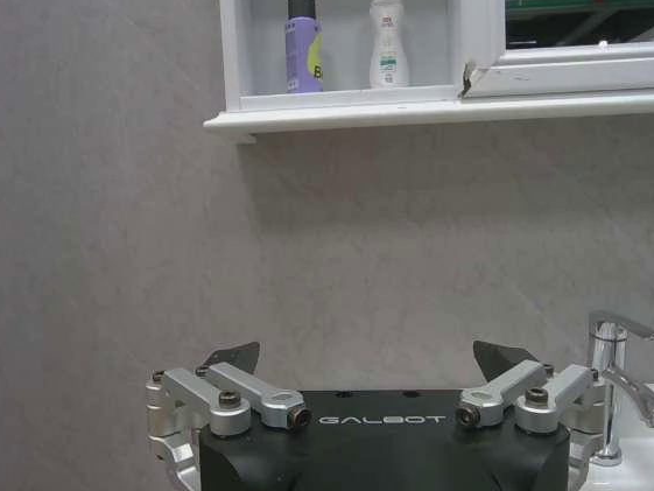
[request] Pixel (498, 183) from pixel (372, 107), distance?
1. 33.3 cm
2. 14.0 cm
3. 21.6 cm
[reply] 3.
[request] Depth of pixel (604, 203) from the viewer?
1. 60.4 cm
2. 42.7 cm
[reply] 1.
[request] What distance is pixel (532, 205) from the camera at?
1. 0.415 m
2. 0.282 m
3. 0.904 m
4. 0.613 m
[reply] 4.
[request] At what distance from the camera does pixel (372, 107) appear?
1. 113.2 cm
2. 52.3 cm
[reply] 2.
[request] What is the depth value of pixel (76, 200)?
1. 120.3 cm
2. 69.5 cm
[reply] 2.
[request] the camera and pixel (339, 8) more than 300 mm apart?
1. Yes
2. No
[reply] 1.
